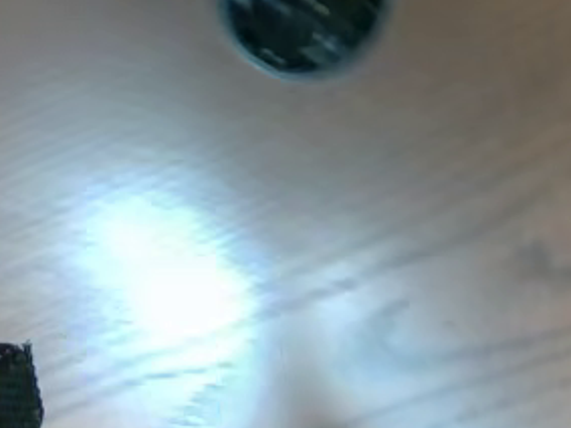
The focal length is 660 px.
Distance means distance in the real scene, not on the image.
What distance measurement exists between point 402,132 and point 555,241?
0.083 metres

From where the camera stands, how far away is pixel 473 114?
0.222m

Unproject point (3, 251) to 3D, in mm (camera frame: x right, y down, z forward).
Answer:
(-92, 12, 224)

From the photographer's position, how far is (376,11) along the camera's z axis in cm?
18.0

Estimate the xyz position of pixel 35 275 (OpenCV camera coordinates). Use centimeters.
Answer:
(-8.4, 2.0, 23.0)

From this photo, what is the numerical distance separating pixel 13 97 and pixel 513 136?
0.166 metres

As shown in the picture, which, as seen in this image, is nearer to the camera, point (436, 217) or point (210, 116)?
point (210, 116)

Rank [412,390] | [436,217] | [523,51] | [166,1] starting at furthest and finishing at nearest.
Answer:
[412,390]
[436,217]
[523,51]
[166,1]

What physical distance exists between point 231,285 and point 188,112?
0.068m

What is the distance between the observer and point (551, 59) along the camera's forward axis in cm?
21.6

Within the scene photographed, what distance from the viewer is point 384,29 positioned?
20.5cm

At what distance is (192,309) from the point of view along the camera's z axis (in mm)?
245

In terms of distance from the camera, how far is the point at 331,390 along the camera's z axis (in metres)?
0.272

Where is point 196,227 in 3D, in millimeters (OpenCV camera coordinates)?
(-30, 4, 229)

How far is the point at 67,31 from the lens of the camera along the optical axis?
19.3 cm

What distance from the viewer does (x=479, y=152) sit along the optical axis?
0.229 metres

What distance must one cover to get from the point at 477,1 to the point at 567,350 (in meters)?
0.162

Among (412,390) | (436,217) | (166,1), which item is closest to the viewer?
(166,1)

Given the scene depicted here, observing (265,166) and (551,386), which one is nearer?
(265,166)

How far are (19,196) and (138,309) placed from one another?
0.188 ft

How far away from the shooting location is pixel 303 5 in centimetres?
17.5

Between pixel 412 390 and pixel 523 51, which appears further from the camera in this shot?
pixel 412 390

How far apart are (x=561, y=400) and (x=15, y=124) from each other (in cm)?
25.3
